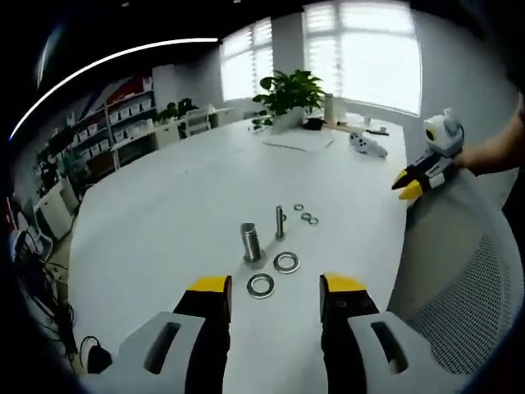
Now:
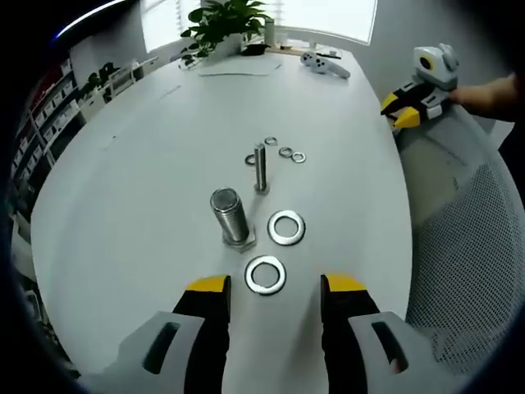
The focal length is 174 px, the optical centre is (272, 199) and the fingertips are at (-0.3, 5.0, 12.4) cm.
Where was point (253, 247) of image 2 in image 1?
[261, 268]
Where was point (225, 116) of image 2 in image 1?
[273, 182]
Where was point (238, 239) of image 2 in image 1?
[253, 258]
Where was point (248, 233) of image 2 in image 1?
[259, 258]
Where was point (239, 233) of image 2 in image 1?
[254, 255]
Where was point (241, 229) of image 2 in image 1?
[255, 253]
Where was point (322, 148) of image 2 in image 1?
[335, 217]
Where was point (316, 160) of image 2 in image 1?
[327, 226]
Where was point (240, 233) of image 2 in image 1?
[255, 255]
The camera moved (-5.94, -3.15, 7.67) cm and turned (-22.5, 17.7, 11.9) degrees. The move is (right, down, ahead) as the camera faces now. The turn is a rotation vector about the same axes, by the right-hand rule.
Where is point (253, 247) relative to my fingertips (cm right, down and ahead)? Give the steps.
Match in image 1: (261, 268)
Lens distortion: too large to triangulate
Depth by eye: about 15.6 cm
Right of the camera = (x - centre x) * depth / focal length = (253 - 272) * 15.6 / 174 = -1.7 cm
Down from the camera = (y - centre y) * depth / focal length = (247 - 199) * 15.6 / 174 = 4.3 cm
From the fingertips = (right, down, depth) - fingertips = (-1.7, 4.3, 15.6) - (-0.3, 5.0, 12.4) = (-1.4, -0.7, 3.2) cm
Between the fingers? no
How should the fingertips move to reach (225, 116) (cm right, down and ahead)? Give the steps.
Match in image 1: (273, 182)
Lens distortion: too large to triangulate
Depth by eye: about 27.4 cm
Right of the camera: about -8.4 cm
Down from the camera: about -14.8 cm
From the fingertips = (right, down, depth) - fingertips = (-8.4, -14.8, 27.4) - (-0.3, 5.0, 12.4) = (-8.1, -19.8, 15.0) cm
Between the fingers? no
